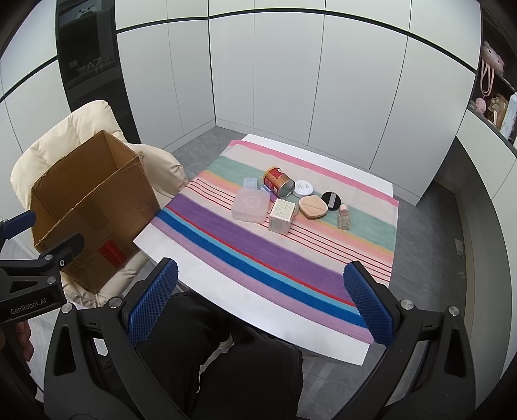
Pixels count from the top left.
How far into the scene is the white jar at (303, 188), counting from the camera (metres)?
0.499
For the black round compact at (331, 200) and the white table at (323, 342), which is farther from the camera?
black round compact
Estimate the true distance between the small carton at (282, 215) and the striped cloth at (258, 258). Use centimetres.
9.7
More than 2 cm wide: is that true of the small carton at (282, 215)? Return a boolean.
True
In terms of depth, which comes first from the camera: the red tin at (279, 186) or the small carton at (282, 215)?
small carton
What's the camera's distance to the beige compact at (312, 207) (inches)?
17.9
